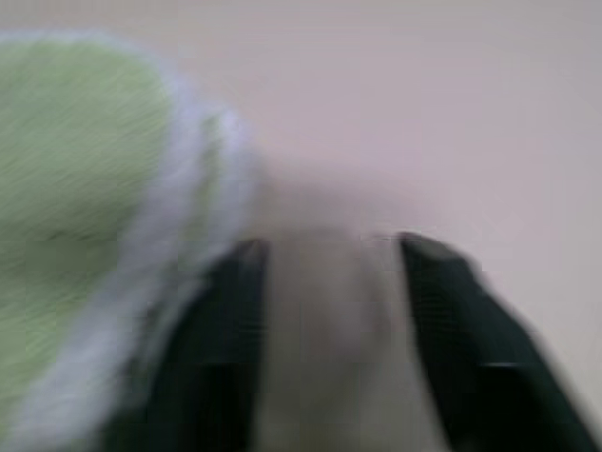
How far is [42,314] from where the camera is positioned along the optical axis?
79 millimetres

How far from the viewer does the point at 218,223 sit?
104 mm

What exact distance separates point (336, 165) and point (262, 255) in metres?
0.049

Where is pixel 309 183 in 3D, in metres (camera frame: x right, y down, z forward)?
(0.003, -0.014, 0.123)

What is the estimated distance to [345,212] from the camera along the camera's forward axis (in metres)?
0.118

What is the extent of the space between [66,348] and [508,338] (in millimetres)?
85

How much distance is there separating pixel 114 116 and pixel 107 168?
0.85 inches

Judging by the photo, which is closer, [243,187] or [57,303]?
[57,303]

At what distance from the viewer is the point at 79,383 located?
0.072m

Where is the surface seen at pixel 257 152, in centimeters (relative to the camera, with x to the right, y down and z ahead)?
(-1.4, -2.4, 12.4)

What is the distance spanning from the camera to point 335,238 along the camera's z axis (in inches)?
4.39

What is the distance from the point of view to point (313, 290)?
0.337 ft

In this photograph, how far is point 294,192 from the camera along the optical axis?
12.0 cm

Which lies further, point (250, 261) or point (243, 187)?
point (243, 187)

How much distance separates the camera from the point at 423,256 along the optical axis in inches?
3.38

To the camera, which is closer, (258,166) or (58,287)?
(58,287)

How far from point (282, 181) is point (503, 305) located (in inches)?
2.89

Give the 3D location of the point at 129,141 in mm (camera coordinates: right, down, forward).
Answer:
(-50, -25, 108)

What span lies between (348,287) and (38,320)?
74 millimetres

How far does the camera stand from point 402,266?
0.101 m
